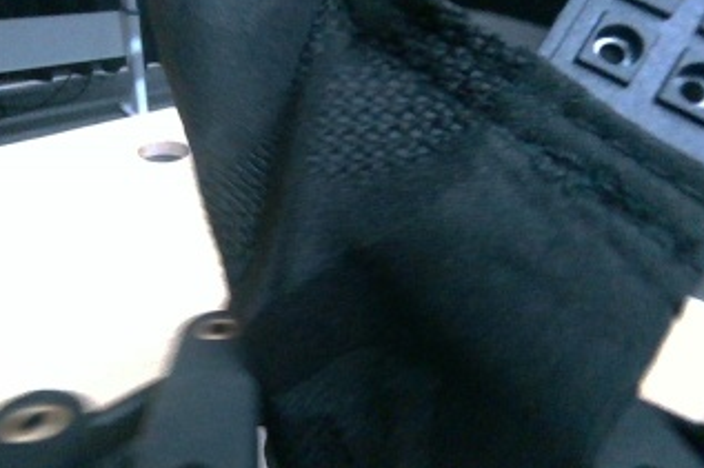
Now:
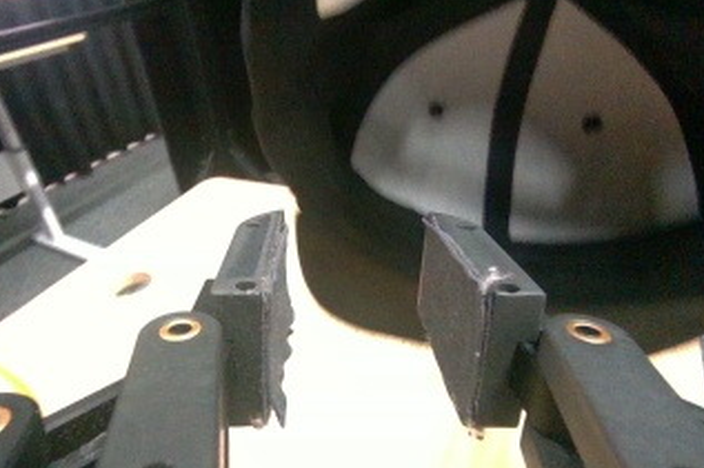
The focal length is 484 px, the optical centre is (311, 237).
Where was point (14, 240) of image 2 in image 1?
[103, 102]
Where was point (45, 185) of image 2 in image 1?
[147, 59]
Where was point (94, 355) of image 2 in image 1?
[96, 206]
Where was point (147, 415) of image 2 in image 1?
on the gripper
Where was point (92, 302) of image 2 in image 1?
[120, 156]
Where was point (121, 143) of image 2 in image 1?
hidden
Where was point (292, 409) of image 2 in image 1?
hidden
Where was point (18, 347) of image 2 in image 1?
[29, 171]
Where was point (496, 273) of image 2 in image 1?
moved
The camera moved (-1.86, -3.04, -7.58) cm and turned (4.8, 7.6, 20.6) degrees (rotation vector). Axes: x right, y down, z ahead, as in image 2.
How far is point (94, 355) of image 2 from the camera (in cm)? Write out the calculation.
Match in image 1: (96, 206)
Lens distortion: small
Without the rotation = (96, 206) rotated by (-4.8, -7.6, -20.6) degrees = (24, 341)
Shift in x = 24 − 94 = -70 px
Pixels from centre = 24 − 311 = -287 px
Depth = (focal length × move right − pixels from centre × move ahead) ÷ shift = (484 × (-1.86) − (-287) × (-7.58)) ÷ (-70) = (-900.24 − 2175.46) ÷ (-70) = -3075.7 ÷ (-70) = 43.9 cm
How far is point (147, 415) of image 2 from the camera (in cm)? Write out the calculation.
Match in image 1: it moves with the camera, so can't triangulate
Depth by eye ≈ 5.3 cm
